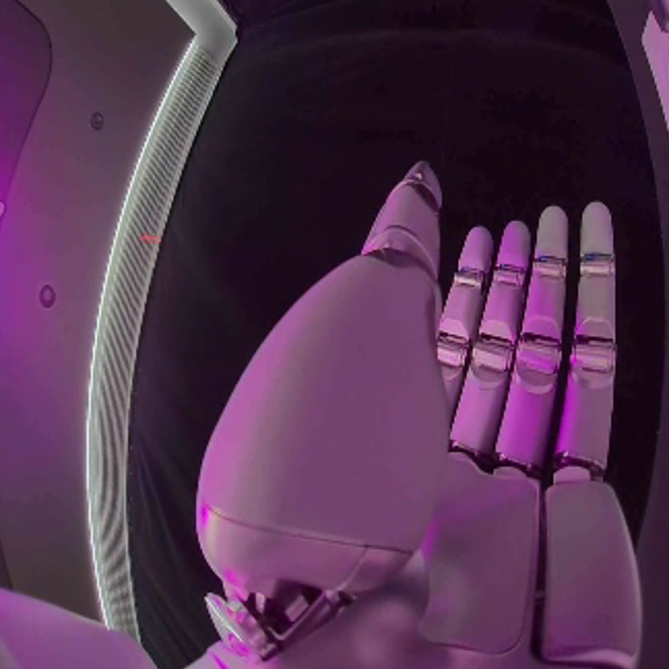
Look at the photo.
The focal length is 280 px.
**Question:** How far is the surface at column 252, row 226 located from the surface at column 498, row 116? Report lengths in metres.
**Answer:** 0.737 meters

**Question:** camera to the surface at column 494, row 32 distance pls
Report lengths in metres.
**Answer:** 0.538 meters

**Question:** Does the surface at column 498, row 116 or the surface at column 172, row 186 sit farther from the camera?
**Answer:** the surface at column 172, row 186

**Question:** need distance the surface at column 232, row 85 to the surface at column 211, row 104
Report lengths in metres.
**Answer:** 0.141 meters

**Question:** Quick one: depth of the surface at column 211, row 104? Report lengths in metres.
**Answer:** 1.179 meters

